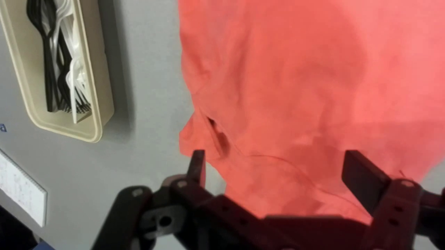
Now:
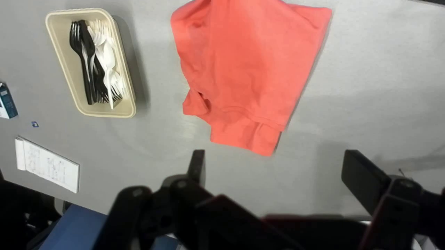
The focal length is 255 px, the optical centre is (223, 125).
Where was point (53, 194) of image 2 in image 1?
[22, 221]
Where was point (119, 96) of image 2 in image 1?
[89, 104]
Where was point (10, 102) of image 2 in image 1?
out of view
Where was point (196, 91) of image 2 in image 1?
[203, 114]
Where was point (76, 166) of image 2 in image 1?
[42, 193]
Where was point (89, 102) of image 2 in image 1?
[49, 108]
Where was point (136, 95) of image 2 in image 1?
[115, 107]
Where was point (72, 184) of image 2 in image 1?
[38, 214]
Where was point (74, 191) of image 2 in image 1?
[40, 223]
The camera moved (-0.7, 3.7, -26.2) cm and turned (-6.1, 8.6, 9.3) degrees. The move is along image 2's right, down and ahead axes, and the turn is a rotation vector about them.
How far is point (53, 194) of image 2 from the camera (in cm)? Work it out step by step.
In image 1: (22, 221)
Lens distortion: small
Without the rotation = (22, 221) rotated by (6.1, -8.6, -9.3) degrees = (-19, 239)
Parallax in x = -19 - 53 = -72 px
Pixels from centre = -19 - 223 = -242 px
Depth = (focal length * move right - pixels from centre * move ahead) / parallax = (255 * (-0.7) - (-242) * (-26.2)) / (-72) = (-178.5 - 6340.4) / (-72) = -6518.9 / (-72) = 90.5 cm
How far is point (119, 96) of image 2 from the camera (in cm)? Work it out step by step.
In image 1: (89, 104)
Lens distortion: small
Without the rotation = (89, 104) rotated by (6.1, -8.6, -9.3) degrees = (30, 101)
Parallax in x = 30 - 119 = -89 px
Pixels from centre = 30 - 223 = -193 px
Depth = (focal length * move right - pixels from centre * move ahead) / parallax = (255 * (-0.7) - (-193) * (-26.2)) / (-89) = (-178.5 - 5056.6) / (-89) = -5235.1 / (-89) = 58.8 cm
